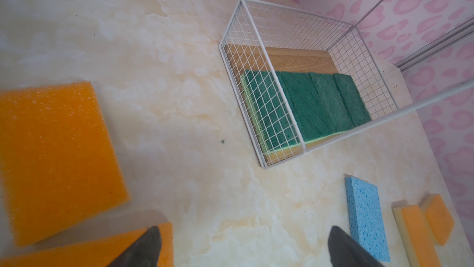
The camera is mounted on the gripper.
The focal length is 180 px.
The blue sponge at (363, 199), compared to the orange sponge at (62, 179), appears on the right side in the image.
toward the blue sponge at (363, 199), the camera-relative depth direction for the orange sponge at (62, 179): farther
